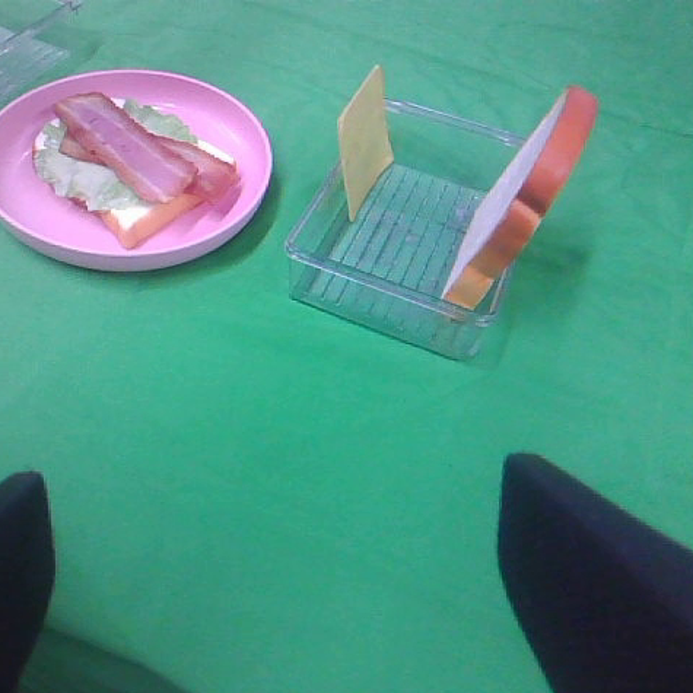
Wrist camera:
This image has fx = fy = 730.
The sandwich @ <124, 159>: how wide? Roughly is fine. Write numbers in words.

thirteen centimetres

